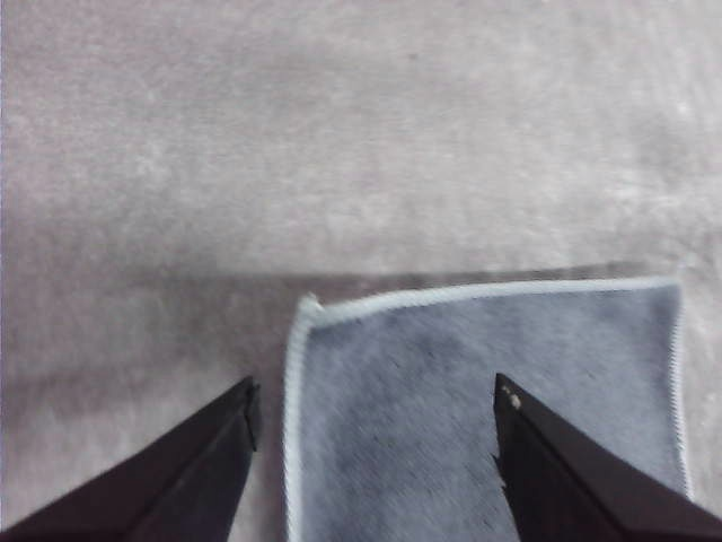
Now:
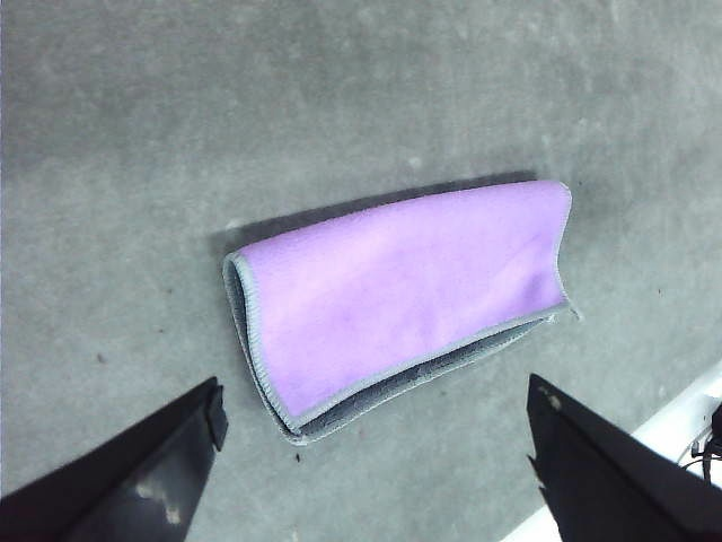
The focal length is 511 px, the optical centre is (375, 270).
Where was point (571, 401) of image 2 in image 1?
on the gripper
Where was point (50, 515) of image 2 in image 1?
on the gripper
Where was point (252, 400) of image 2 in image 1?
out of view
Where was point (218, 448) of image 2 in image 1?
on the gripper
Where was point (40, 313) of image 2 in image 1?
out of view
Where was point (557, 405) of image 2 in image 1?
on the gripper
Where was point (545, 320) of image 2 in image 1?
out of view
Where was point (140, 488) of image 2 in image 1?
on the gripper
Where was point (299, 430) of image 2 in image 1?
out of view
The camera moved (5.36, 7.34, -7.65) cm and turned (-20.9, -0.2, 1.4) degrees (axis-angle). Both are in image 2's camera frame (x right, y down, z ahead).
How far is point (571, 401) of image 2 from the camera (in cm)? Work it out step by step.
In image 1: it moves with the camera, so can't triangulate
Depth by eye ≈ 11.3 cm
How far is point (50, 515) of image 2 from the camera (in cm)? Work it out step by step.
In image 1: it moves with the camera, so can't triangulate
Depth by eye ≈ 7.1 cm
